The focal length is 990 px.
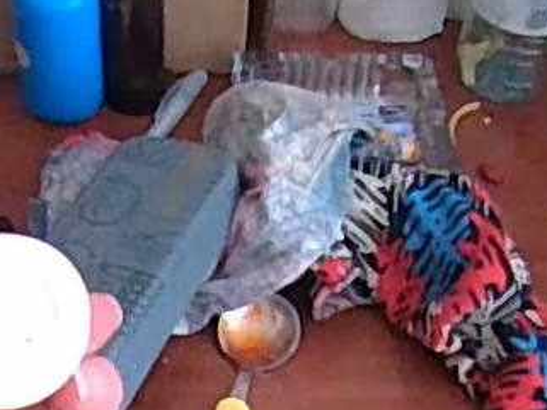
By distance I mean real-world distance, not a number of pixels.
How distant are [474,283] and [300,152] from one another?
10.1 cm

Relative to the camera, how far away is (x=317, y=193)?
47.7 cm

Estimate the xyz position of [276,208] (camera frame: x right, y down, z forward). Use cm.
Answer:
(0.2, 0.2, 46.9)

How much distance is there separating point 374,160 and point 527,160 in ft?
0.444

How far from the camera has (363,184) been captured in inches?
19.12

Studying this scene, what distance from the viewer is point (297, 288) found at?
48.3 cm

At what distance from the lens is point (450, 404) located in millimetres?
471

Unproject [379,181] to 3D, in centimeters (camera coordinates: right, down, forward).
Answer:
(5.2, -1.2, 48.6)

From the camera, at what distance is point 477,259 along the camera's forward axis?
1.486ft

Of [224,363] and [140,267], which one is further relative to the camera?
[224,363]

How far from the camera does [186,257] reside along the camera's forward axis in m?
0.443

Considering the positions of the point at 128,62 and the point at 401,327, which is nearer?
the point at 401,327

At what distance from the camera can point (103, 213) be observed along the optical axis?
45.3 cm

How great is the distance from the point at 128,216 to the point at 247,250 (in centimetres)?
6.1

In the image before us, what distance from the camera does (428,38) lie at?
2.181 ft

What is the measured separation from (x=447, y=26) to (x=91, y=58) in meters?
0.245

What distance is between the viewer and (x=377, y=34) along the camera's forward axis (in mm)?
655

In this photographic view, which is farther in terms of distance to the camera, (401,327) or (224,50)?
(224,50)

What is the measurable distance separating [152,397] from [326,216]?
118 millimetres

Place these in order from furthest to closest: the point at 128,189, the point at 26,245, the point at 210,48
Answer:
the point at 210,48, the point at 128,189, the point at 26,245

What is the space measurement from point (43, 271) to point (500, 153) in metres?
0.407

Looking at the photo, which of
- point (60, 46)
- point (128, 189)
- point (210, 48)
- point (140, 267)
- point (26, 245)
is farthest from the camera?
point (210, 48)

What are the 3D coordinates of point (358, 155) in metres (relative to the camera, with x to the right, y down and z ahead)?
(0.044, -0.025, 0.506)
